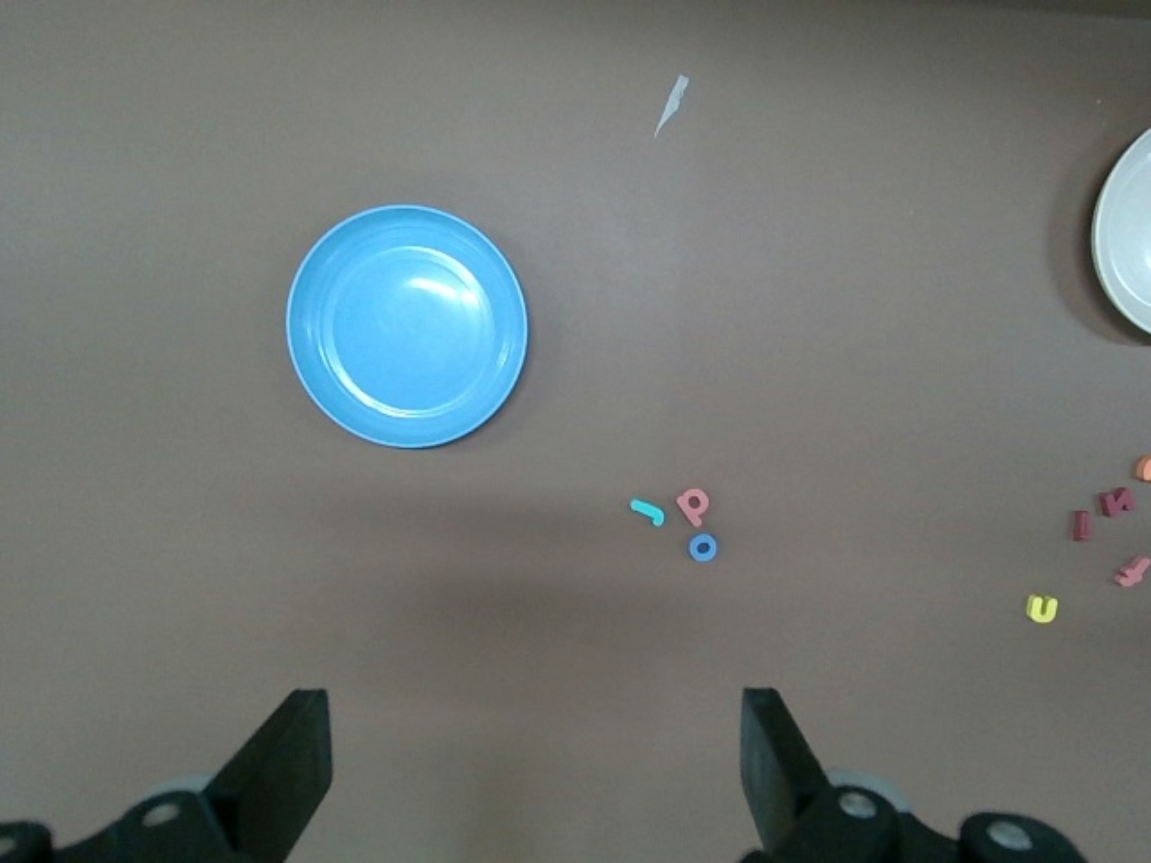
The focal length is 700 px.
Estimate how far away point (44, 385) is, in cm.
60.2
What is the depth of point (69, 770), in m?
0.64
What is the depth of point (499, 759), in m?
0.65
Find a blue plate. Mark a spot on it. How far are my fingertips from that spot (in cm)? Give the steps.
Where the fingertips would meet: pixel (537, 702), depth ≈ 16.4 cm
Blue plate: pixel (405, 301), depth ≈ 59.4 cm
Forward = object depth − fingertip depth = 59.4 − 16.4 = 43.0 cm
Right of the fingertips ≈ -13.9 cm
Down from the fingertips ≈ -18.0 cm
Total distance = √(forward² + right² + down²) = √(43.0² + (-13.9)² + (-18.0)²) = 48.6 cm
